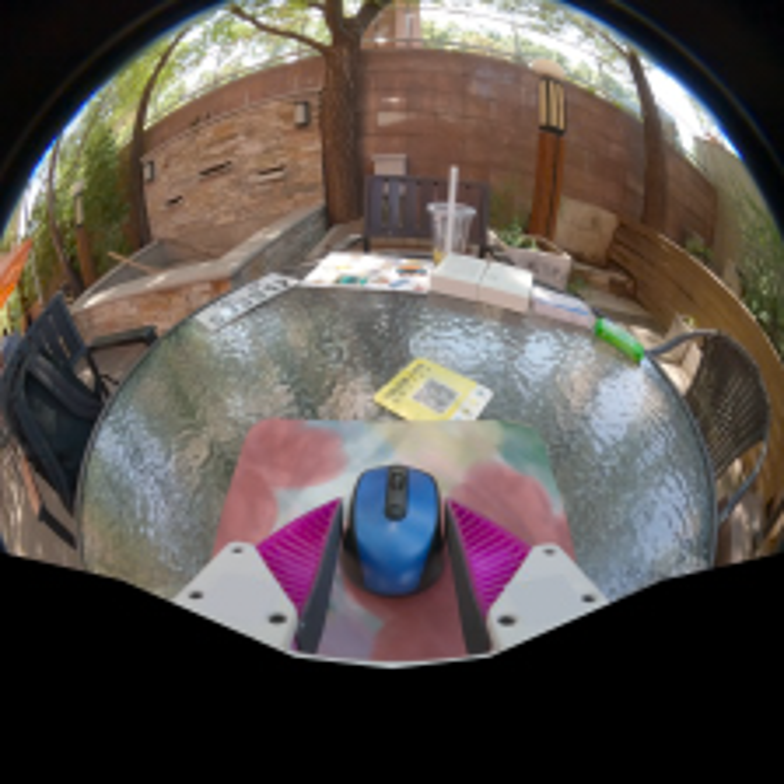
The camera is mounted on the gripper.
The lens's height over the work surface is 20.4 cm.
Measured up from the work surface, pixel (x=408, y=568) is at 3.9 cm.
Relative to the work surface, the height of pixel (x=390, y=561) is 4.2 cm.
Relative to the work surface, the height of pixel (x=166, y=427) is 0.0 cm.
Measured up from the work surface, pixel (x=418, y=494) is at 4.0 cm.
